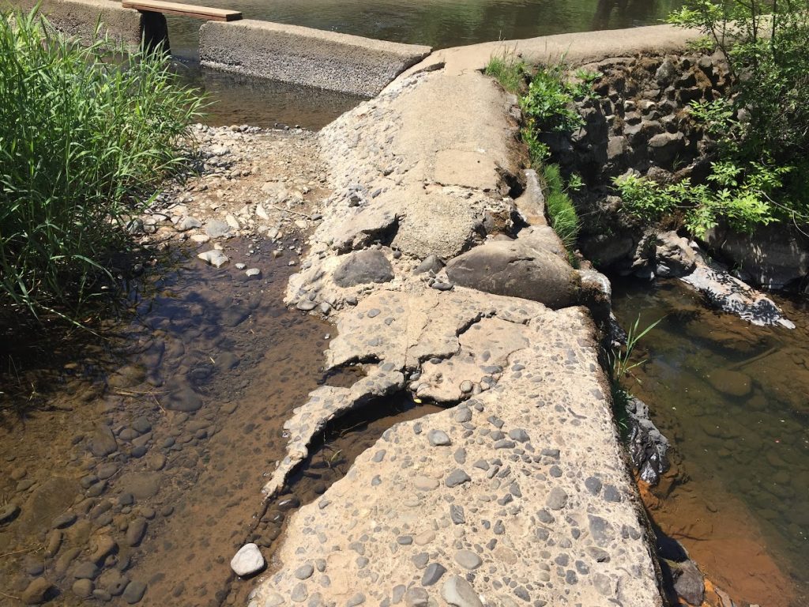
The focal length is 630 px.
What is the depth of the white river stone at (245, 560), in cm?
224.2
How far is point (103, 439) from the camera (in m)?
2.71
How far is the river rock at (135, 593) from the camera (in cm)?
217.0
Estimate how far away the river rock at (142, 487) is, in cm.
254.5
